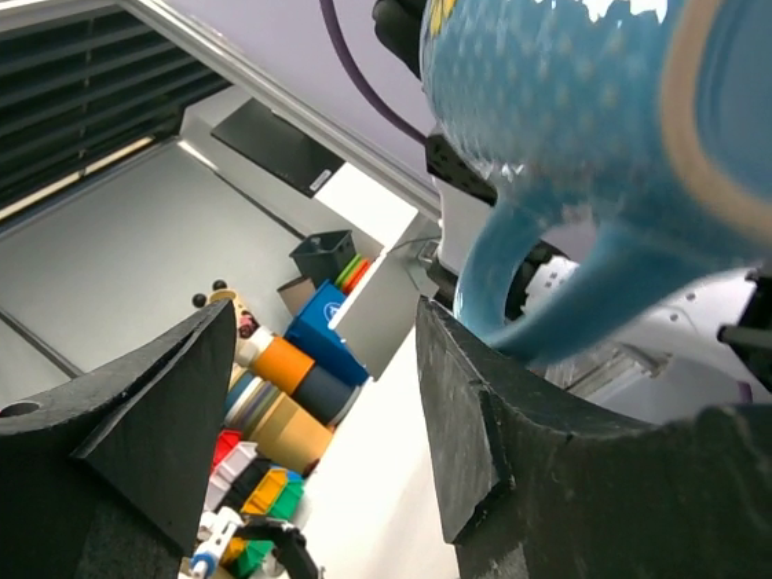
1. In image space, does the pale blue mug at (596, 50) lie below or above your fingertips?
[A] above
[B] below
[A]
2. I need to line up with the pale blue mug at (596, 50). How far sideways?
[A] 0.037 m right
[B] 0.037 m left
[A]
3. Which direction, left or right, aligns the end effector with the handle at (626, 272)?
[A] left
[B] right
[B]
